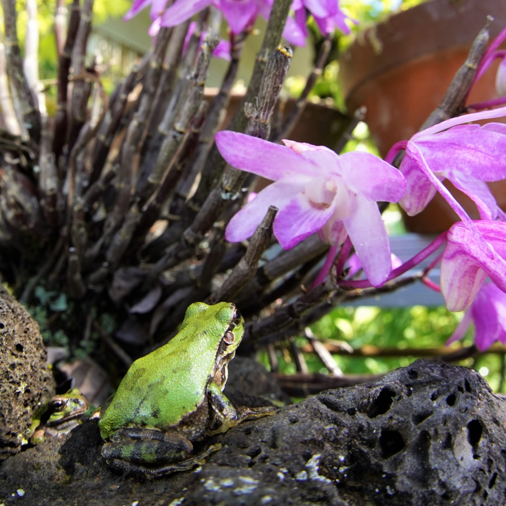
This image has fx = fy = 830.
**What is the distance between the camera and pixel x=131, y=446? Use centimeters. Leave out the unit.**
19.6

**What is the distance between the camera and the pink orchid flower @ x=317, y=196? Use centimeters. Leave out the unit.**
20.6

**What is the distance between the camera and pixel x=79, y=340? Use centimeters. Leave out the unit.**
27.8

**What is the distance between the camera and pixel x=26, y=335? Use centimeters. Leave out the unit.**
21.4

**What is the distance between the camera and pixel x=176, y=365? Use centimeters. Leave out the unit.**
20.4

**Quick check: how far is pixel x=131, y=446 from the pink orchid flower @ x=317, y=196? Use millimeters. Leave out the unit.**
75

